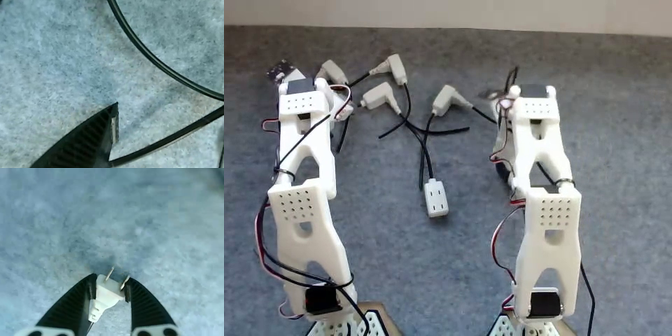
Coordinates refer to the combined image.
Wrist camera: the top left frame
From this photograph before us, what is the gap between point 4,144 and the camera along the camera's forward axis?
131mm

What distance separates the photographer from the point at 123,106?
0.127m

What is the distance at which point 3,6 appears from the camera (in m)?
0.111

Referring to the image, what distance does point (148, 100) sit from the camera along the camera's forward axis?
127 mm

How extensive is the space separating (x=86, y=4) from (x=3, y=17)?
3.7 centimetres

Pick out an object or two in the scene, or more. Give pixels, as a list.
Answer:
- black cord (137, 45)

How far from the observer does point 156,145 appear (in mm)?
128

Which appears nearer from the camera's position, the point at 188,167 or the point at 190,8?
the point at 190,8

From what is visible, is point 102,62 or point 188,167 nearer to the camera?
point 102,62

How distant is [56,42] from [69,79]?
1.8cm

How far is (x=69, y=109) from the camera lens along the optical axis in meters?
0.126

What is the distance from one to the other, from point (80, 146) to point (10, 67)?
5.2 cm

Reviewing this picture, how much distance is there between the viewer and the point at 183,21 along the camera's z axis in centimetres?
11.5

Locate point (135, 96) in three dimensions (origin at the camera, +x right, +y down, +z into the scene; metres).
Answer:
(0.012, 0.006, 0.126)

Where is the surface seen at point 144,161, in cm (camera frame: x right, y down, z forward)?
(1.8, 4.3, 13.8)

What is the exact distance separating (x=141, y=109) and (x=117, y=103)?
1.3 cm

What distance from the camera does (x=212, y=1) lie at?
113 millimetres
